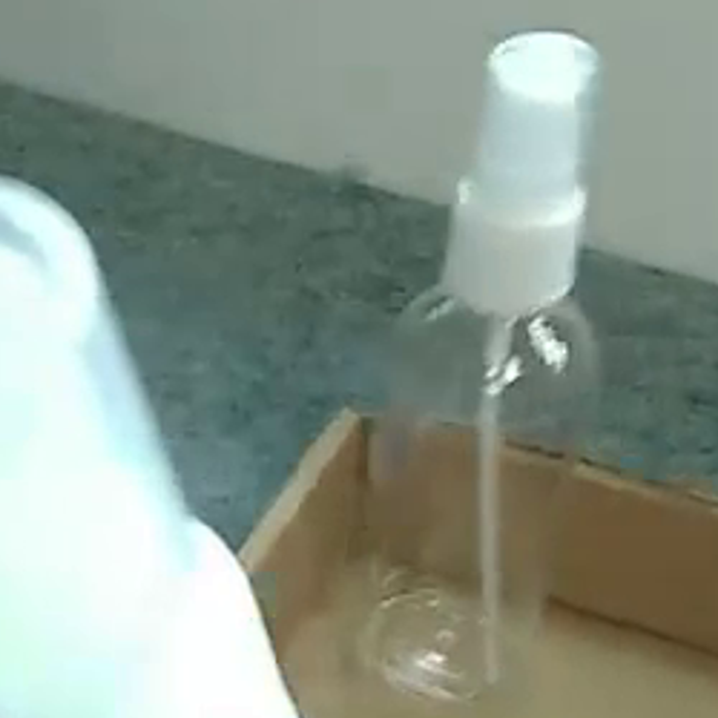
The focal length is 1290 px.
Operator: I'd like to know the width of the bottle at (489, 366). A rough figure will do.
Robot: about 4 centimeters
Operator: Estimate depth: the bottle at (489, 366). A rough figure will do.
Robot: about 24 centimeters
